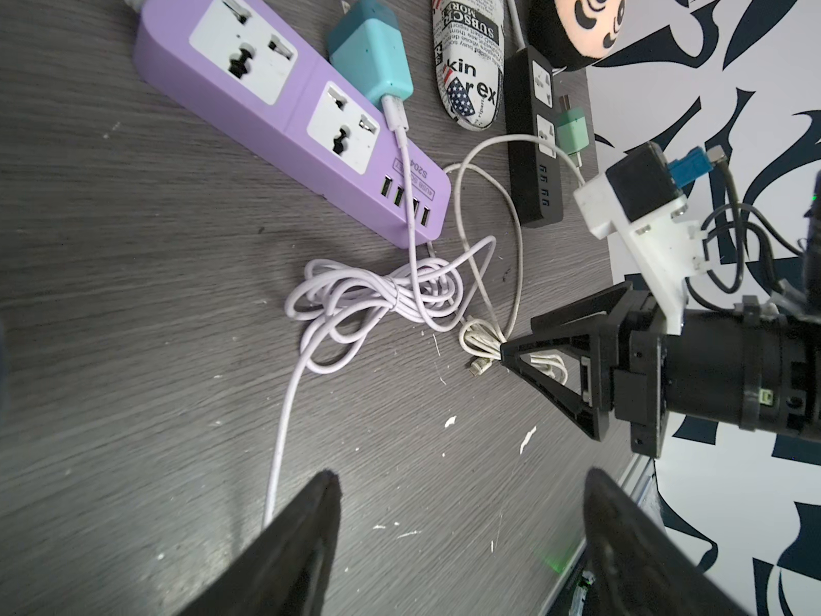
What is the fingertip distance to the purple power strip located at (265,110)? 6.4 in
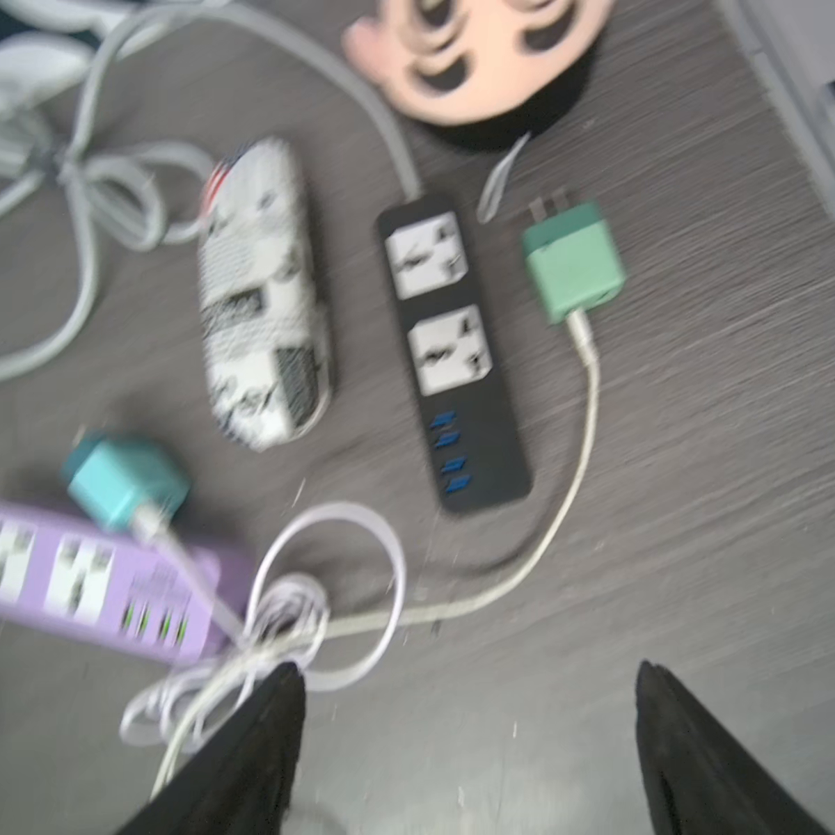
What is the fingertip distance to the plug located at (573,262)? 8.1 in
